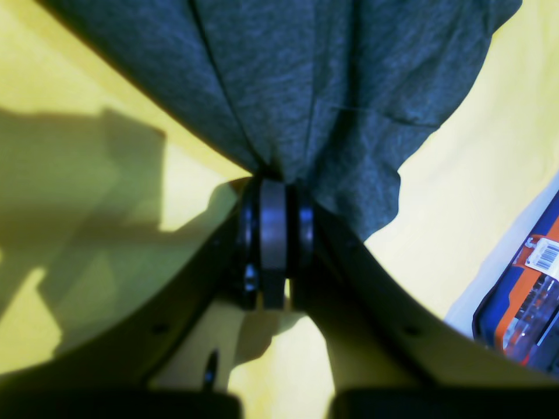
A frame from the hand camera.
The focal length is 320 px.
From where the picture was taken, the point at (526, 158) is about 10 inches away.
Compared with the point at (333, 119), the point at (439, 199) is farther from the lens by 3 inches.
Of the point at (106, 307) and the point at (28, 200), nearest the camera position is the point at (28, 200).
Taking depth into account, the point at (106, 307) and the point at (526, 158) are 12 inches apart.
The point at (142, 191) lies at roughly 4 inches from the camera.
Relative to the camera, the point at (418, 206) sits at a depth of 7 inches.
The distance separating the point at (28, 200) and the point at (439, 199) is roughly 7 inches.
